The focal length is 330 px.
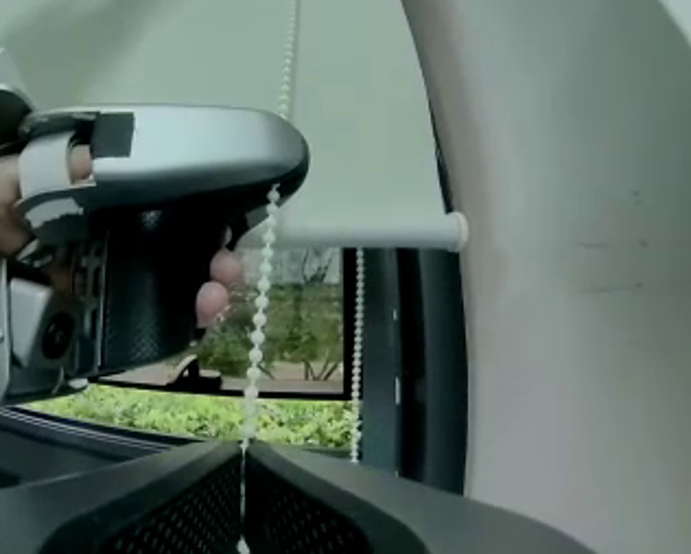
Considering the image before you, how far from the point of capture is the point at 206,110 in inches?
4.02

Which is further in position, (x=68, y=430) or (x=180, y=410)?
(x=180, y=410)

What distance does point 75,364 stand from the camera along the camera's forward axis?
10.8 cm

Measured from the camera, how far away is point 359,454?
0.295 metres

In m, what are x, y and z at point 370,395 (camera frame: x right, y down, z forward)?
(0.026, 0.109, 0.306)

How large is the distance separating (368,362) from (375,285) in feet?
0.238

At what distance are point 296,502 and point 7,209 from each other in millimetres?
139

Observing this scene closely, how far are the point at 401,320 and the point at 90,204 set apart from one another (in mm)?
277

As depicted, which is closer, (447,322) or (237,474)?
(237,474)

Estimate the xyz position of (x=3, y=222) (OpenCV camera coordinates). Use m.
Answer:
(-0.124, -0.022, 0.080)

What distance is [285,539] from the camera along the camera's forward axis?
7.8cm

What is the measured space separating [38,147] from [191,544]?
13.7 cm

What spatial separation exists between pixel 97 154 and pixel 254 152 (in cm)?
5.4

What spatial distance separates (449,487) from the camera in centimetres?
25.2

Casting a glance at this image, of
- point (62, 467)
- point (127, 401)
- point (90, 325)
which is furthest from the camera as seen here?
point (127, 401)

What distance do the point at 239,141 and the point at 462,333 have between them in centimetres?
23.6

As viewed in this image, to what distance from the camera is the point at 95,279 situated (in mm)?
119

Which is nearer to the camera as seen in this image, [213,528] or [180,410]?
[213,528]

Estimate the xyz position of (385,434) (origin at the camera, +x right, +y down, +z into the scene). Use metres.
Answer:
(0.042, 0.143, 0.295)

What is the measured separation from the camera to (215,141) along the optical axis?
10.2cm

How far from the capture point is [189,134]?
0.098m

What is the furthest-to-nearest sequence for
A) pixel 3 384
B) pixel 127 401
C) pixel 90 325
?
pixel 127 401 > pixel 90 325 > pixel 3 384

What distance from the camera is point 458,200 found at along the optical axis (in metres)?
0.291
